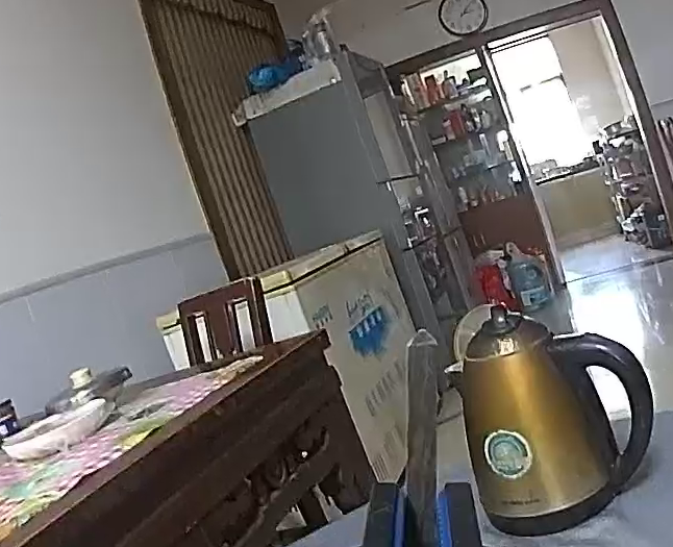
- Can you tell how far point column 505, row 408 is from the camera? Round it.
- Somewhere near 60 centimetres.
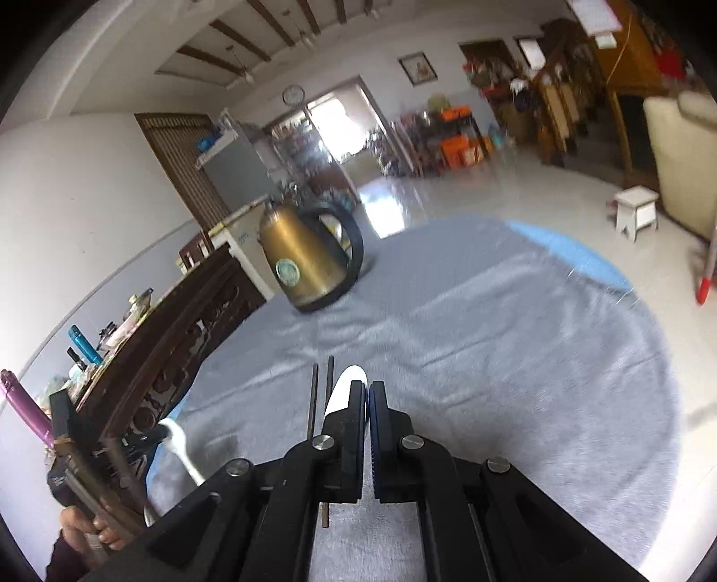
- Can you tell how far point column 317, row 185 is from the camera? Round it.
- Somewhere near 420 centimetres.
